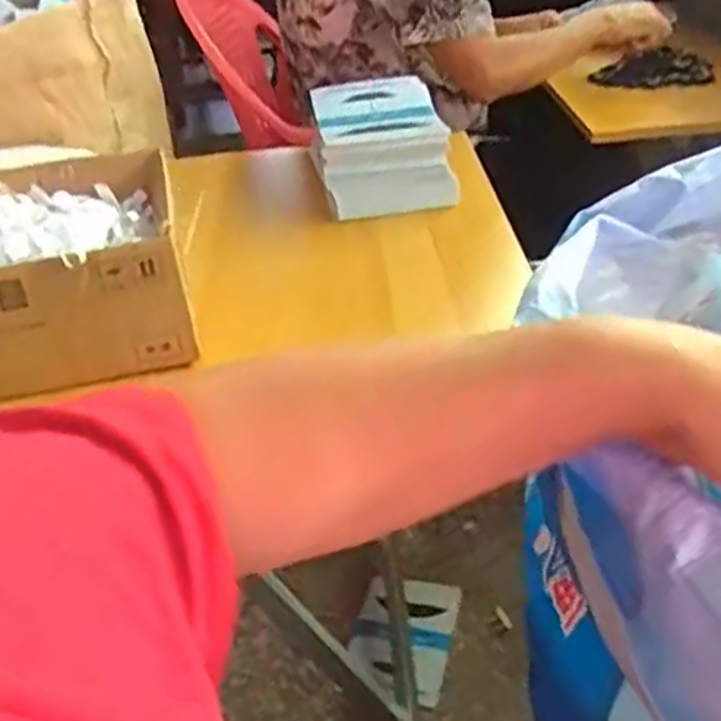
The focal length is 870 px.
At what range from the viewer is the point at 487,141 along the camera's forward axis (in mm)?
1449

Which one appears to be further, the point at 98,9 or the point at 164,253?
the point at 98,9

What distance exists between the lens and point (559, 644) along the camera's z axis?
414 mm

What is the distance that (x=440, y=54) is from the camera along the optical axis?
1183 millimetres

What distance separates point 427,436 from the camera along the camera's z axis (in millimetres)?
288

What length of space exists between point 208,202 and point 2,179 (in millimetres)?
290

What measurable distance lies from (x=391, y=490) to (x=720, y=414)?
0.358 ft

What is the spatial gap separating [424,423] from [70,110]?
90.3 centimetres

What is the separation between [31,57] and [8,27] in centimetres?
5.7

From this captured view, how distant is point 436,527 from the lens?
4.164 feet

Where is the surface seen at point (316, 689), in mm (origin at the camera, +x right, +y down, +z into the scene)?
(-53, 399, 1049)

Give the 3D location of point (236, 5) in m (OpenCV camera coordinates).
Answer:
(-0.230, -0.658, 1.625)

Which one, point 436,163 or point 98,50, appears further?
point 98,50

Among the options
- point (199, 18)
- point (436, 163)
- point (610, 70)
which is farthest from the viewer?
point (199, 18)

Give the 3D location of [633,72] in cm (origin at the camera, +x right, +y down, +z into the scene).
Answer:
(43.8, -46.1, 139.5)

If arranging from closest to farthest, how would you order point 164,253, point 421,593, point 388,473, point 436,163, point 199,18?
point 388,473
point 164,253
point 436,163
point 421,593
point 199,18

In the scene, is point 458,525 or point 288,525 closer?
point 288,525

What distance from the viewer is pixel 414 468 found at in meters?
0.292

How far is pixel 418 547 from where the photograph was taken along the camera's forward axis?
126.1 cm

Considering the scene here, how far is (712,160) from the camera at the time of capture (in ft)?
1.420

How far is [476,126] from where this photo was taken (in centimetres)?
140.8

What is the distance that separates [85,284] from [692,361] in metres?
0.435

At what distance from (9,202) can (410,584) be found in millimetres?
745
